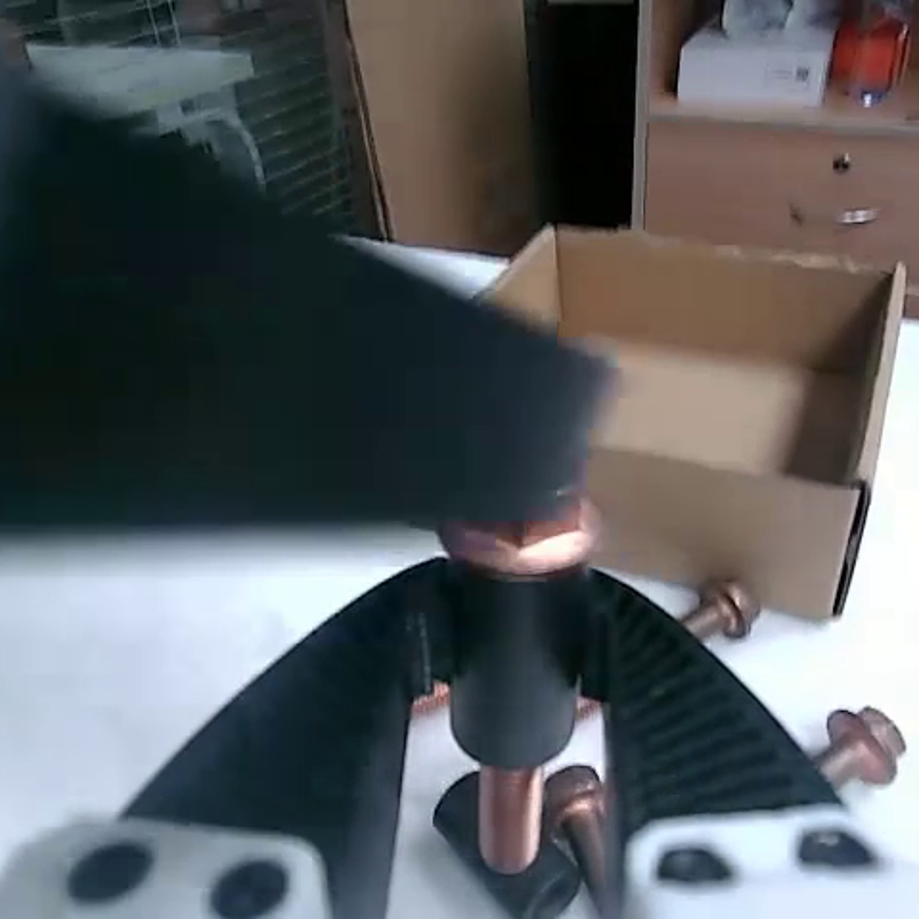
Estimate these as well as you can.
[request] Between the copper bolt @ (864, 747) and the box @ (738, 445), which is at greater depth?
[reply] The box.
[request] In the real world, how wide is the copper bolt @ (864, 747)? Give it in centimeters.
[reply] Approx. 1.9 centimeters.
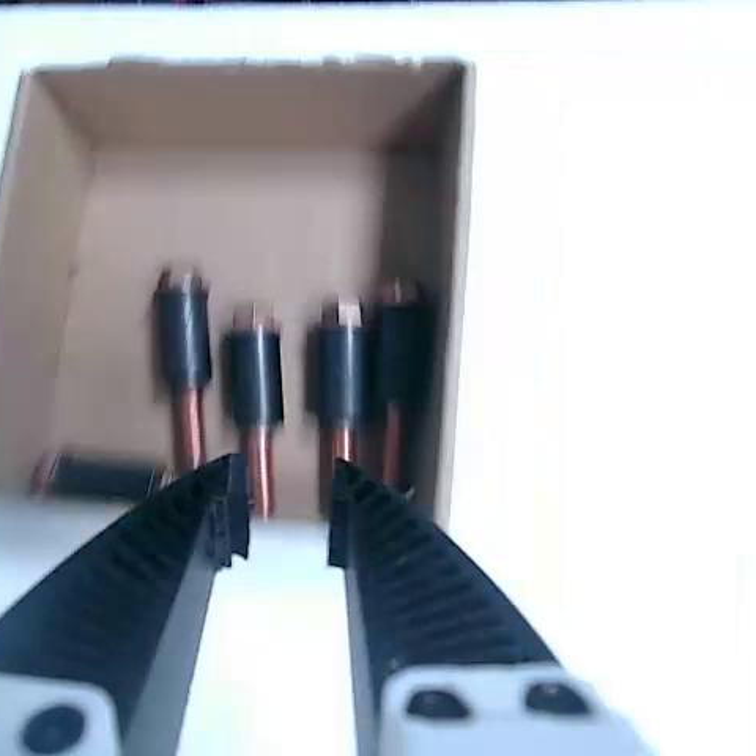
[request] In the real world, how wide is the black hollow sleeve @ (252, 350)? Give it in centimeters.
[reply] Approx. 1.9 centimeters.
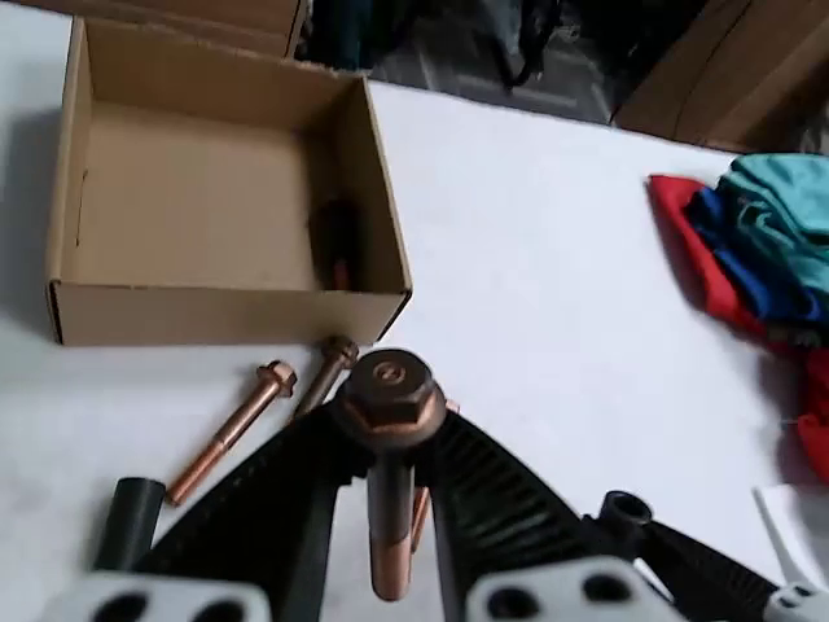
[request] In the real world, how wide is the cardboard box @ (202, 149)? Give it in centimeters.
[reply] Approx. 15.1 centimeters.
